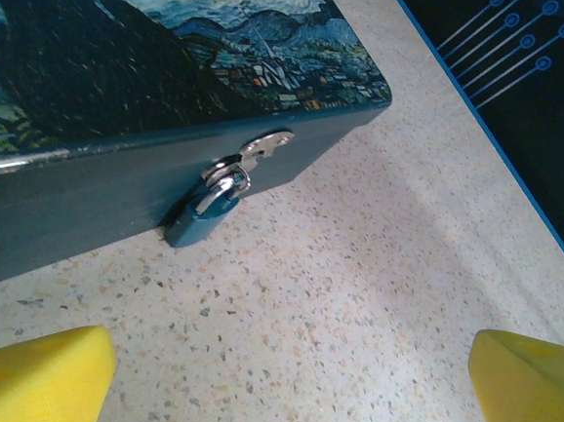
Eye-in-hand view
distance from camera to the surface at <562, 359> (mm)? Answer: About 73 millimetres
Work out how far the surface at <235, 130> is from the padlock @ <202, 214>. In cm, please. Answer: About 5 centimetres
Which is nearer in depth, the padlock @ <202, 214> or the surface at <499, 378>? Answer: The surface at <499, 378>
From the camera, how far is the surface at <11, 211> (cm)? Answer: About 8 centimetres
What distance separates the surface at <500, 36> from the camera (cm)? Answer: About 52 centimetres
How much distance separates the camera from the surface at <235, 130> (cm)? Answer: About 10 centimetres
